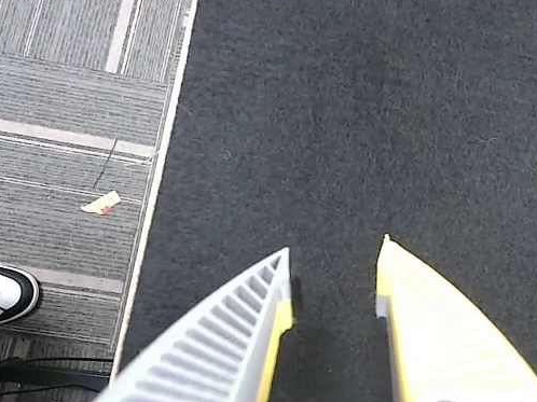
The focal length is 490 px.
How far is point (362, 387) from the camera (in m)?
0.166
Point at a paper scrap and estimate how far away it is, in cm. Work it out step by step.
Position in the image: (100, 205)
Edge pixels: (88, 213), (119, 196)
Size in pixels = sqrt((119 - 88)^2 + (213 - 196)^2) = 35 px
True size: about 6.1 cm
Distance = focal length * true size / size in pixels = 490 * 6.1 / 35 = 85.4 cm
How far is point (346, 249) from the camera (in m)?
0.171
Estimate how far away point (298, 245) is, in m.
0.169
